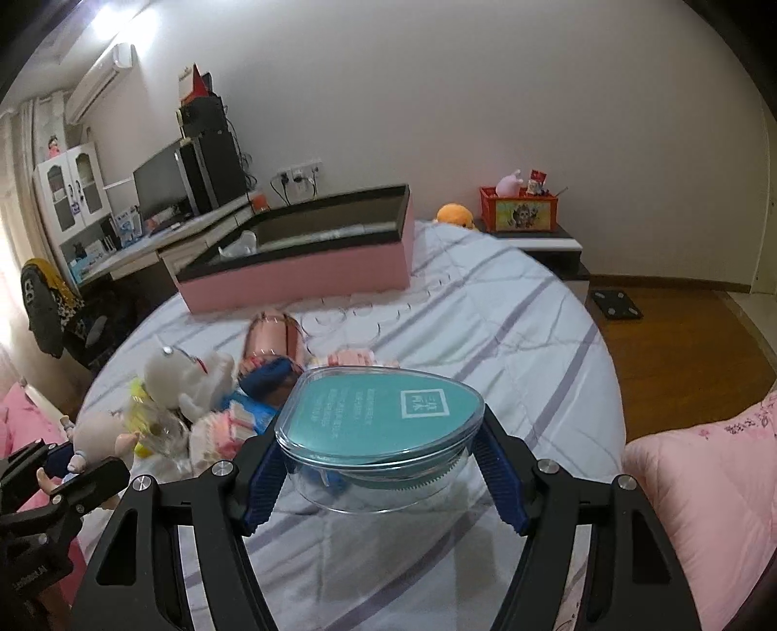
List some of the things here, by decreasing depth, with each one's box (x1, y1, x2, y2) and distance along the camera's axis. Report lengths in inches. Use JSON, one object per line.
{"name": "black bathroom scale", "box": [591, 289, 643, 320], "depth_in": 47.9}
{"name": "black computer monitor", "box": [134, 141, 189, 219], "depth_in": 46.6}
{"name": "red toy box", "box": [480, 187, 558, 232], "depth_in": 42.4}
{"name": "orange plush toy", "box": [435, 203, 477, 230], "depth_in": 42.2}
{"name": "white plush toy", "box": [495, 169, 524, 198], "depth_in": 41.9}
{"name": "pink storage box", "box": [176, 185, 414, 313], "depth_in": 10.0}
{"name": "white plush toy", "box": [144, 346, 235, 423], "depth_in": 6.4}

